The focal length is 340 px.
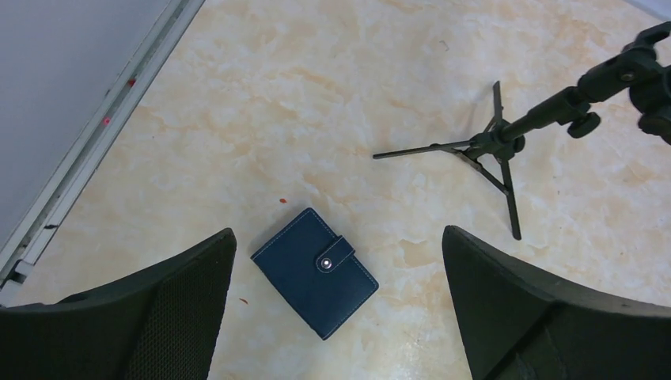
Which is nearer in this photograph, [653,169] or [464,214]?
[464,214]

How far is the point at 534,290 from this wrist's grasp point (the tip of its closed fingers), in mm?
83

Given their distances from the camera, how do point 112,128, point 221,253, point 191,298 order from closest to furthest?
point 191,298, point 221,253, point 112,128

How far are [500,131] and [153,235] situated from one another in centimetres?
34.1

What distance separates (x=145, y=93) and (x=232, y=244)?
0.286 meters

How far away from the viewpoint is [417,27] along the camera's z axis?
417 mm

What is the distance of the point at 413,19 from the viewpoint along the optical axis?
41.9cm

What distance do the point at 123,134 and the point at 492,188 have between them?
0.397 meters

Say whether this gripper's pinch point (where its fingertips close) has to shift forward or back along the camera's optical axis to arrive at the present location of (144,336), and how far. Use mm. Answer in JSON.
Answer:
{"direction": "back", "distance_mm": 71}

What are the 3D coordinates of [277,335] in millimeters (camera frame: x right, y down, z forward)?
(-61, 138, 323)

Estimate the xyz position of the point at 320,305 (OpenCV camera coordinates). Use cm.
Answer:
(-2.0, 10.8, 31.8)

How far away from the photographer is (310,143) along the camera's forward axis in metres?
0.366

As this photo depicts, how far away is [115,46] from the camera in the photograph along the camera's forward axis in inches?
13.50

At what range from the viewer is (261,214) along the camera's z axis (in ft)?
1.125

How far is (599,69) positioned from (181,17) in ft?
1.283

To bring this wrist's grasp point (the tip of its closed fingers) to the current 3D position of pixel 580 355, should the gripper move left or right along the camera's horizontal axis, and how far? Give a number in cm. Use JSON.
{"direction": "right", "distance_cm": 4.5}

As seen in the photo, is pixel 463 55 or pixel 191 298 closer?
pixel 191 298

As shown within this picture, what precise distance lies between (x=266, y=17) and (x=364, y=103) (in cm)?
14.9

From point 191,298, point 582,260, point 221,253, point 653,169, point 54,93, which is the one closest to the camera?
point 191,298

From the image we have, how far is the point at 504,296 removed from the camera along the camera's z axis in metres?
0.093

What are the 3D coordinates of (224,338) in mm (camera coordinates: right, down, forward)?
(-108, 138, 315)

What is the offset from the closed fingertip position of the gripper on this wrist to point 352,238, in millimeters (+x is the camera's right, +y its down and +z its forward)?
(12, 31, 204)

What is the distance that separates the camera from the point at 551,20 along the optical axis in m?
0.454

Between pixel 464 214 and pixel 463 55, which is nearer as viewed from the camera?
pixel 464 214

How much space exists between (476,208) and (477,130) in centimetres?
9.4

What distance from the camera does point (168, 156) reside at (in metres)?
0.339

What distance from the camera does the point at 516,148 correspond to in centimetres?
32.8
